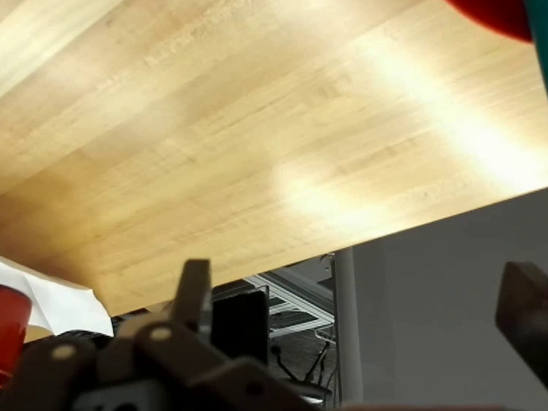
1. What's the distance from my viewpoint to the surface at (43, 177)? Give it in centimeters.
34.9
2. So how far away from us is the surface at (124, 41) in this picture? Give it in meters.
0.254
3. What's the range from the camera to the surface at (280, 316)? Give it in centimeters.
254.0
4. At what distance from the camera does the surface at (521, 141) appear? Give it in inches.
12.2
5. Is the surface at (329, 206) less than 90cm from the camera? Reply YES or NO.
YES
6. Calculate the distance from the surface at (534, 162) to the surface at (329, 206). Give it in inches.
5.1
